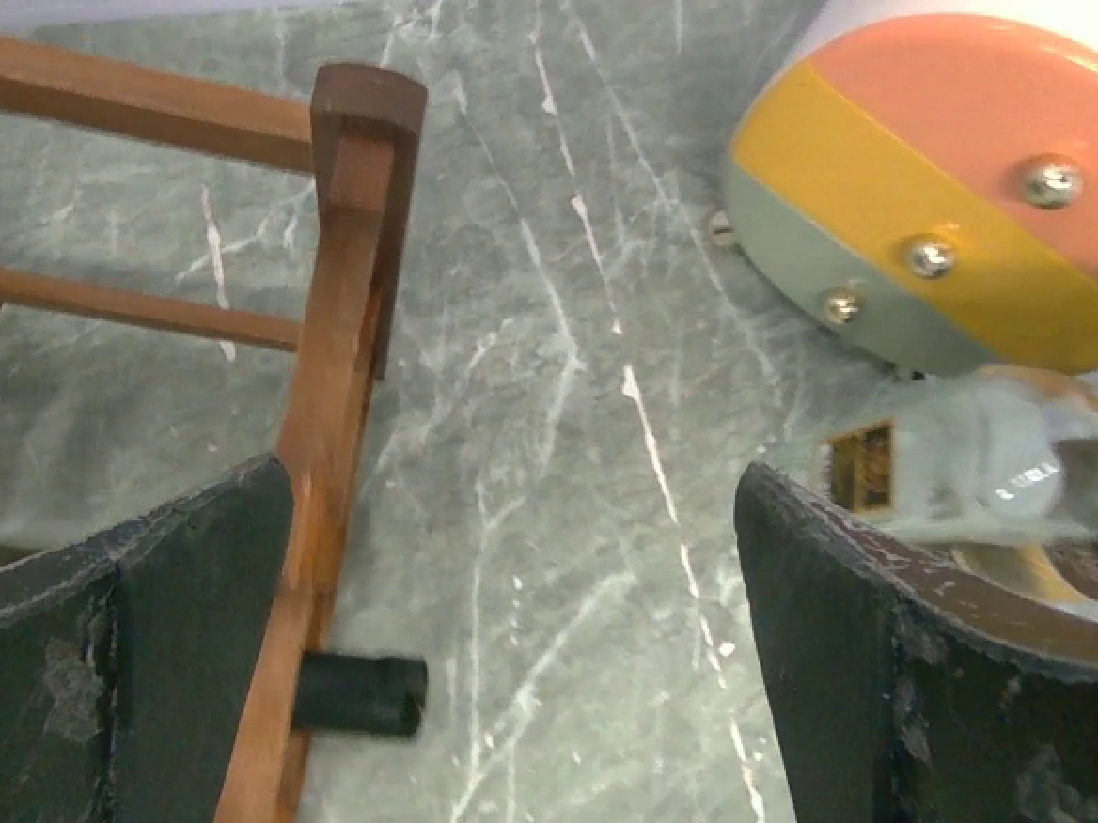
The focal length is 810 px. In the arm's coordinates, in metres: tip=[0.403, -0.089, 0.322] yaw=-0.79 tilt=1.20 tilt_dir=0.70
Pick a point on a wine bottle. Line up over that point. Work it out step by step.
Wine bottle: pixel (991, 457)
Spot straight below the gripper: (407, 575)
Offset right in the image ~ 0.216 m
Offset up in the image ~ 0.041 m
Image right, in the arm's axes = (cos(yaw), sin(yaw)) = (cos(-0.79), sin(-0.79)) = (0.704, -0.710)
Image up, in the arm's axes = (-sin(yaw), cos(yaw)) = (0.710, 0.704)
Move = offset right * image right + offset up * image up = 0.216 * (0.704, -0.710) + 0.041 * (0.710, 0.704) = (0.181, -0.124) m
Target = tip + move = (0.403, -0.089) + (0.181, -0.124) = (0.584, -0.213) m
Length of the move = sqrt(0.181**2 + (-0.124)**2) = 0.219 m
Lined up already (within 0.02 m)? 0.219 >= 0.02, so no
